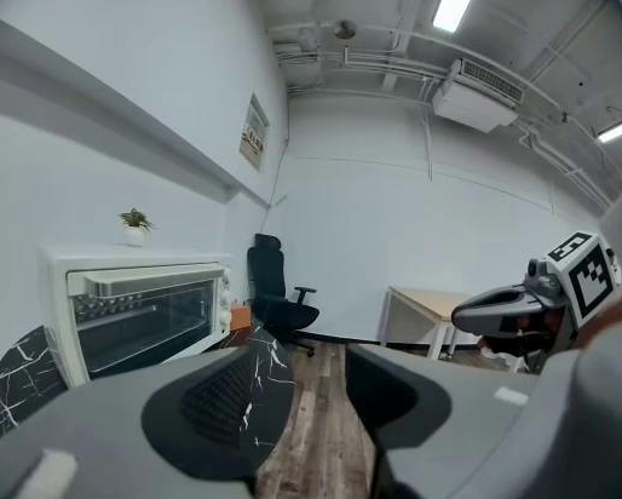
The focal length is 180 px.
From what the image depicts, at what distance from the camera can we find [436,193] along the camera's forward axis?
1896 mm

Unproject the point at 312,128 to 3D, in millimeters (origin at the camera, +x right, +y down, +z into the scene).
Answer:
(34, -1485, 2029)

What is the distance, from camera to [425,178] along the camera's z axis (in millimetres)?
1910

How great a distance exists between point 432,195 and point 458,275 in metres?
0.994

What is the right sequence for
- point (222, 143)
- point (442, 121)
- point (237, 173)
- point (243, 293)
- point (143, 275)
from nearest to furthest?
point (143, 275)
point (222, 143)
point (237, 173)
point (243, 293)
point (442, 121)

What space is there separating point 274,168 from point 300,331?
184.8cm

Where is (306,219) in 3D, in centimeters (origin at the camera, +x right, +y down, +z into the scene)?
(-4.6, -33.1, 200.9)

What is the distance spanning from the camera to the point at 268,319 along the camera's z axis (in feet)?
4.748

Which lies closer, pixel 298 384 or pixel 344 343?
pixel 298 384

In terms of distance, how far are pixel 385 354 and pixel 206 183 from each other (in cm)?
130.9

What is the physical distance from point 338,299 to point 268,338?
148.9 centimetres

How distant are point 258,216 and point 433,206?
1.962 m

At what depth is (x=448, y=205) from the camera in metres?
1.881

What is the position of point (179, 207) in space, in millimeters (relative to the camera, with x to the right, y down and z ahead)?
(-721, -239, 862)

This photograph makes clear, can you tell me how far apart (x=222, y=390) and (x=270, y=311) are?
148.6 cm

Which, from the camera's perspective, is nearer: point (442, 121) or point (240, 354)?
point (240, 354)

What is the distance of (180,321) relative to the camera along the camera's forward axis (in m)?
0.327

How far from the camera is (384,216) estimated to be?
1.940m

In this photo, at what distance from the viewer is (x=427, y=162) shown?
1.909 meters

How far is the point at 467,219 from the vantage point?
185.7 cm

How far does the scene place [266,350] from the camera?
19.12 inches

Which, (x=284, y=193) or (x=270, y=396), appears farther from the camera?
(x=284, y=193)

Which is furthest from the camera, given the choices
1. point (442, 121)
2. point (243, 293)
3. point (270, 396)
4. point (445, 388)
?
point (442, 121)
